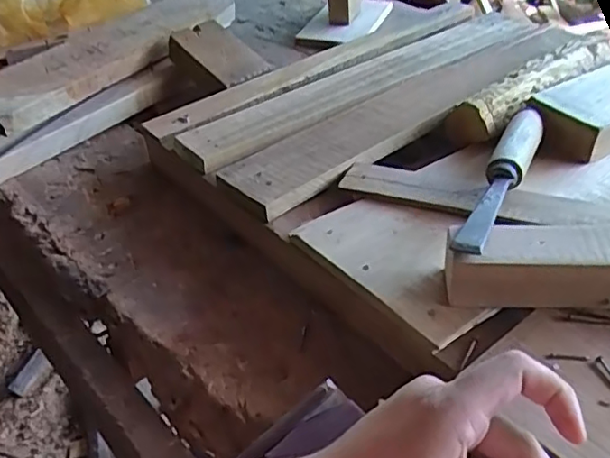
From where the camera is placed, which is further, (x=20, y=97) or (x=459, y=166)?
(x=20, y=97)

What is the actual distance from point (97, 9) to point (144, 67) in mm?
173

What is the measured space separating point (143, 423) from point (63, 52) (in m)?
0.446

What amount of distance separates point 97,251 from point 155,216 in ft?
0.210

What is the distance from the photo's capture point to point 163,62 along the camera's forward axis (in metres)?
0.745

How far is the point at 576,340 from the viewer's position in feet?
1.189

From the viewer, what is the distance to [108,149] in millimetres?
677

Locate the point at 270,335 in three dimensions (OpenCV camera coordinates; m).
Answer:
(-0.026, 0.079, 0.445)

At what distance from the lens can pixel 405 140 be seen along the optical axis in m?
0.549

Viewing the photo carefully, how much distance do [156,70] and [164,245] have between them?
0.943 feet

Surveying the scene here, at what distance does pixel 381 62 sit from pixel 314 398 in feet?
1.398

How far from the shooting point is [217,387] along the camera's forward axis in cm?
41.7

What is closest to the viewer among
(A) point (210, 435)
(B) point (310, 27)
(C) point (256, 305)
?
(A) point (210, 435)

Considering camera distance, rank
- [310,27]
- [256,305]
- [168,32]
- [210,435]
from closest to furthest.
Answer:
[210,435]
[256,305]
[168,32]
[310,27]

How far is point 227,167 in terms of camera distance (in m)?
0.523

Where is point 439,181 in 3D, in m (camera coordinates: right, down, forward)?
(0.112, -0.039, 0.502)

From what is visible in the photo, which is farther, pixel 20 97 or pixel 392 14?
pixel 392 14

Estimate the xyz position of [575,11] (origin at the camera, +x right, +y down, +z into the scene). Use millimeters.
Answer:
(735, -593, 1644)

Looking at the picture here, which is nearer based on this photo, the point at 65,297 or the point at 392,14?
the point at 65,297

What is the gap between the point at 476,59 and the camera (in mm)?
657

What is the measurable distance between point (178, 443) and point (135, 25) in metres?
0.543

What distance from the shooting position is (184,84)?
71.9 centimetres

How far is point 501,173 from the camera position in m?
0.443
